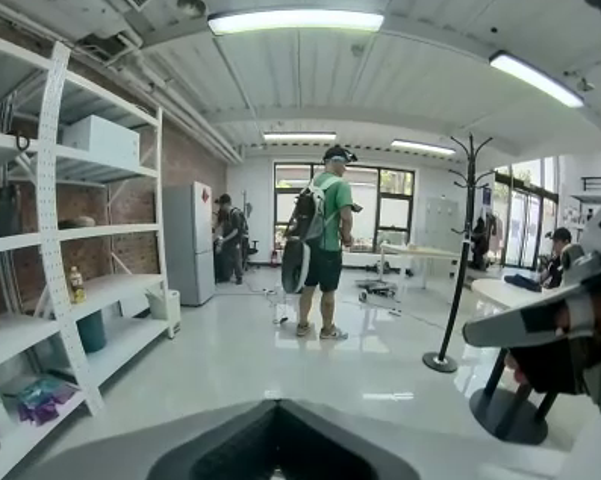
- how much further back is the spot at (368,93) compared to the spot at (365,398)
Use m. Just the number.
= 1.89
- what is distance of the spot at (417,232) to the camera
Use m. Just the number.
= 5.25
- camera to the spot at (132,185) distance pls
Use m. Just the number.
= 2.14
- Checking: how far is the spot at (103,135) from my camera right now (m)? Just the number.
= 1.10
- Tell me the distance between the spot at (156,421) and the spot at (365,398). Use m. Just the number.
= 1.20
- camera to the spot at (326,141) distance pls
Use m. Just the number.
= 5.04
